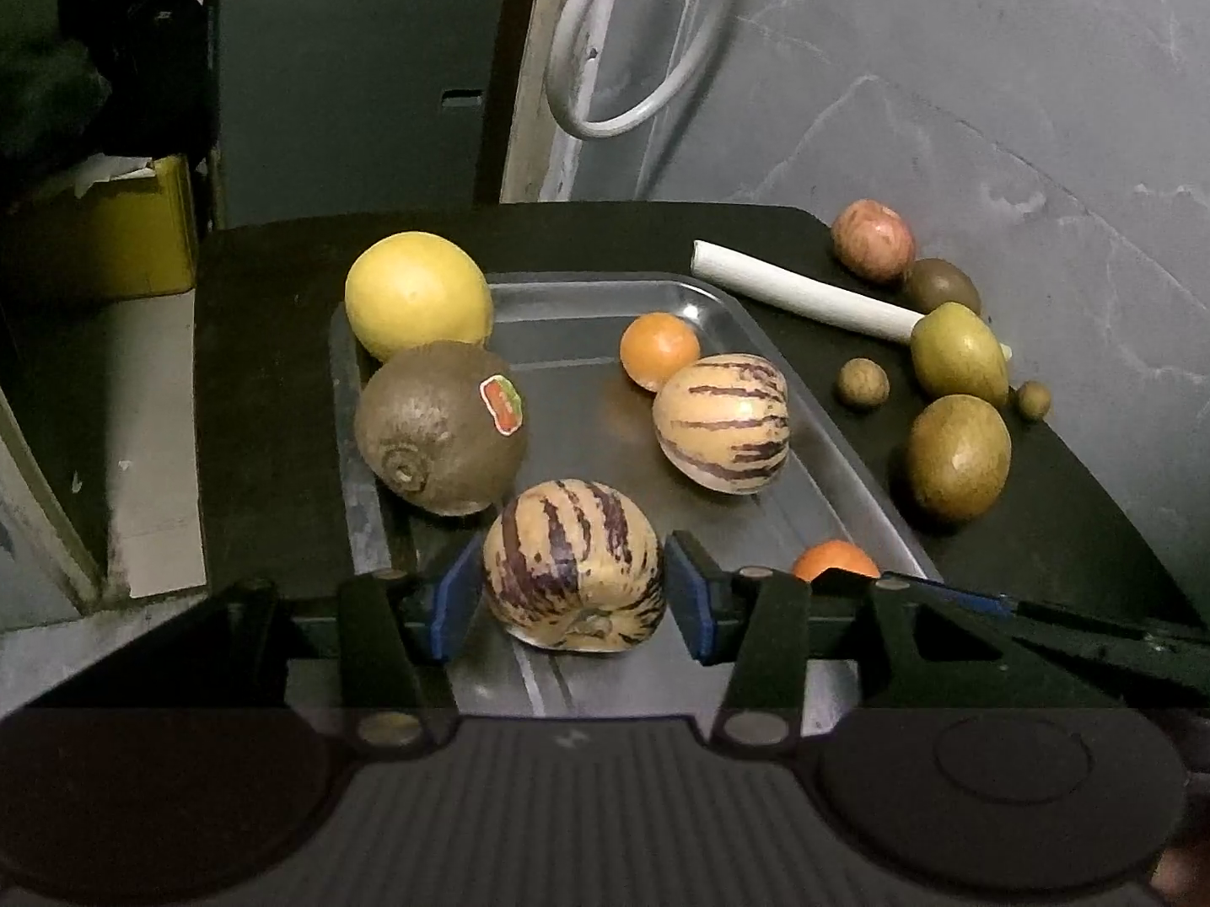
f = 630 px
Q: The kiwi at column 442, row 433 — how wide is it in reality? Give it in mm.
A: Roughly 53 mm.
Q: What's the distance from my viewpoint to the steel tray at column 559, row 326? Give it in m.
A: Roughly 0.302 m.
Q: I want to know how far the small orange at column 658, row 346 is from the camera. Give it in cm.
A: Roughly 26.1 cm.
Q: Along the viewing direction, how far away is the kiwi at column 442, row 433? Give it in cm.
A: Roughly 18.1 cm.
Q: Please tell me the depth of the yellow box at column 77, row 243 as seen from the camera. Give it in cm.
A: Roughly 109.7 cm.
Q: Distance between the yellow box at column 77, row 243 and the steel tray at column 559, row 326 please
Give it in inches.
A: Roughly 56.9 in.
